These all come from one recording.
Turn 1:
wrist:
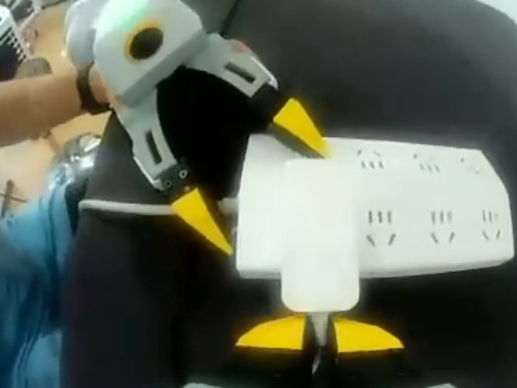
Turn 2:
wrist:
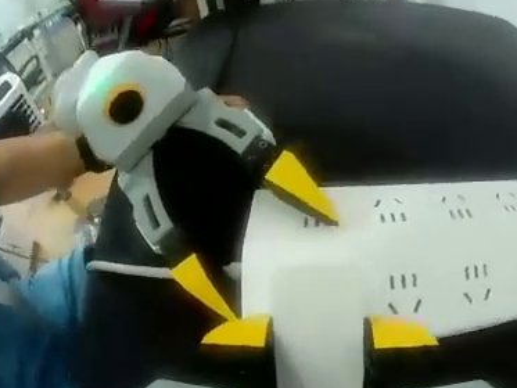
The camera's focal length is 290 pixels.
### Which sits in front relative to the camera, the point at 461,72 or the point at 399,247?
The closer one is the point at 399,247.

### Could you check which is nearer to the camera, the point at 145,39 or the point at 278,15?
It's the point at 278,15.

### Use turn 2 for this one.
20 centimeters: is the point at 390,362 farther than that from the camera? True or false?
false

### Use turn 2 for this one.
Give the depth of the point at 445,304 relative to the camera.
12.6 centimeters, roughly.

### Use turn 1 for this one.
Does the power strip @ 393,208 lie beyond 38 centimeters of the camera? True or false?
false

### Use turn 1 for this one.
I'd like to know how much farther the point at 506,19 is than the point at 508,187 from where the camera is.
My estimate is 17.1 centimeters.

